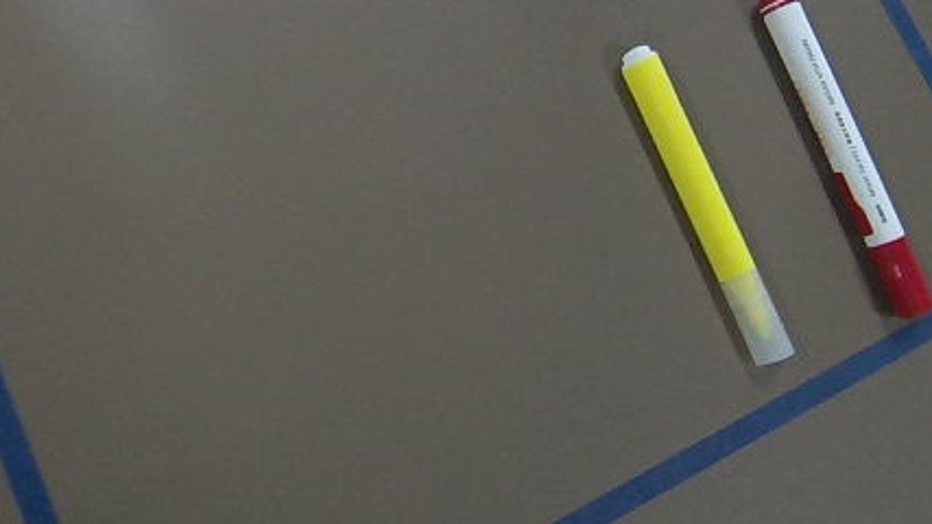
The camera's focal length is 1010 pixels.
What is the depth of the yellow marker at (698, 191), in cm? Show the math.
Real size ≈ 13.4 cm
Endpoints: (633, 49), (776, 360)
Size in pixels = √((776 − 633)² + (360 − 49)²) = 342 px
Depth = focal length × real size ÷ size in pixels = 1010 × 13.4 ÷ 342 = 39.6 cm
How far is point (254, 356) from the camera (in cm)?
36.5
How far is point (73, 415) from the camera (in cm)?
34.9
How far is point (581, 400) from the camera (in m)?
0.384
